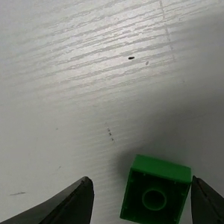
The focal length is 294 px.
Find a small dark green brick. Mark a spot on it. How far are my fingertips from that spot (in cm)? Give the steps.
Where the fingertips would meet: pixel (141, 184), depth ≈ 14.9 cm
Small dark green brick: pixel (155, 196), depth ≈ 15.7 cm
Forward = object depth - fingertip depth = 15.7 - 14.9 = 0.8 cm
Right of the fingertips ≈ 0.7 cm
Down from the fingertips ≈ 0.7 cm
Straight-line distance = sqrt(forward^2 + right^2 + down^2) = sqrt(0.8^2 + 0.7^2 + 0.7^2) = 1.3 cm
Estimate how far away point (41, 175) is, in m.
0.183
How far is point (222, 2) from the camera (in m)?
0.139
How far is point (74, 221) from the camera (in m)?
0.114
